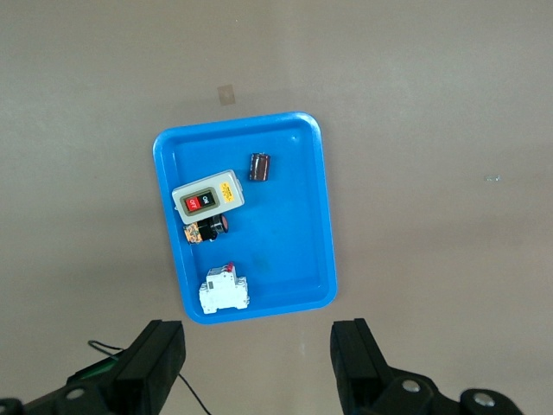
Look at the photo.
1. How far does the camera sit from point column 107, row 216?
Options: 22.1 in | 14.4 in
22.1 in
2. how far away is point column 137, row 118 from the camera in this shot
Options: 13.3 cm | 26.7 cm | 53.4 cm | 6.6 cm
53.4 cm
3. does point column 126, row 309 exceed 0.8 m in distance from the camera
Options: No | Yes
No
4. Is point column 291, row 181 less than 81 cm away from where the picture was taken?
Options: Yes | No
Yes
